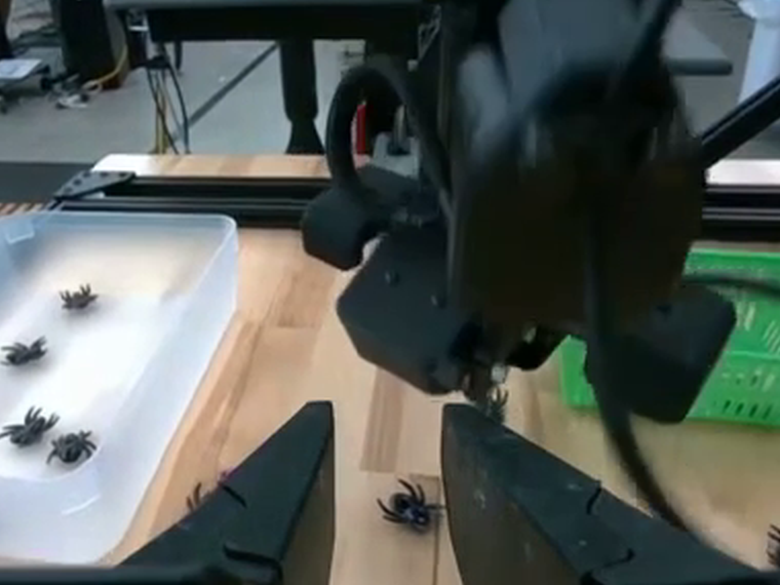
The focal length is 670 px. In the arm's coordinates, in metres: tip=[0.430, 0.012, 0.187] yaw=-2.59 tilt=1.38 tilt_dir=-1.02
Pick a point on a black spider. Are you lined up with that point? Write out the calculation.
Black spider: at (407, 505)
Where the gripper would land if lowered vertically: below the image
Error right in the image ~ 0.021 m
Error up in the image ~ 0.152 m
Image right, in the arm's axes = (cos(yaw), sin(yaw)) = (cos(-2.59), sin(-2.59)) = (-0.852, -0.524)
Image up, in the arm's axes = (-sin(yaw), cos(yaw)) = (0.524, -0.852)
Move = error right * image right + error up * image up = 0.021 * (-0.852, -0.524) + 0.152 * (0.524, -0.852) = (0.062, -0.141) m
Goal = tip + move = (0.430, 0.012) + (0.062, -0.141) = (0.492, -0.129) m
Length of the move = sqrt(0.062**2 + (-0.141)**2) = 0.154 m
Lined up (within 0.02 m)? 0.154 >= 0.02, so no
